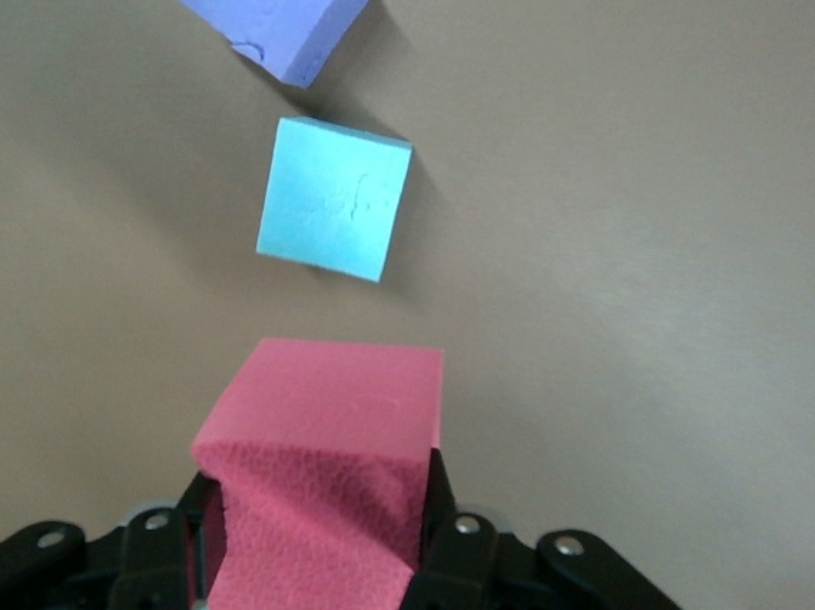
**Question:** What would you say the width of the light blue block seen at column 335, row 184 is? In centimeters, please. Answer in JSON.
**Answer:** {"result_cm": 5.8}

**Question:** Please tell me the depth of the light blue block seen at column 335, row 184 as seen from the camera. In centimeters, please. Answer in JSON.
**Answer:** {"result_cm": 24.3}

